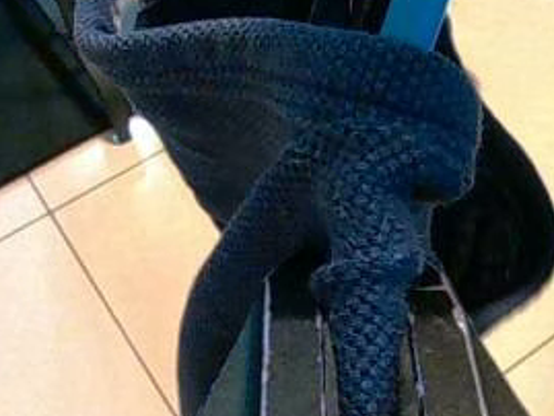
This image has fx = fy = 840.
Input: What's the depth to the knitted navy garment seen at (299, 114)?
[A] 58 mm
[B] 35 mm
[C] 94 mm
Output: C
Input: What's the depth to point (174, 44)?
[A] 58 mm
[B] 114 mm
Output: B
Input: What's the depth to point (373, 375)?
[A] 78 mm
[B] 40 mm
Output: A
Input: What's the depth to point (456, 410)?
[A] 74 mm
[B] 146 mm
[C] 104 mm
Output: A
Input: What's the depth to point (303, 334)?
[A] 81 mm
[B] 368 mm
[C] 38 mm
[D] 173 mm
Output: A
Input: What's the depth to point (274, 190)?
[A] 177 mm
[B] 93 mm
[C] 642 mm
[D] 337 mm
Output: B
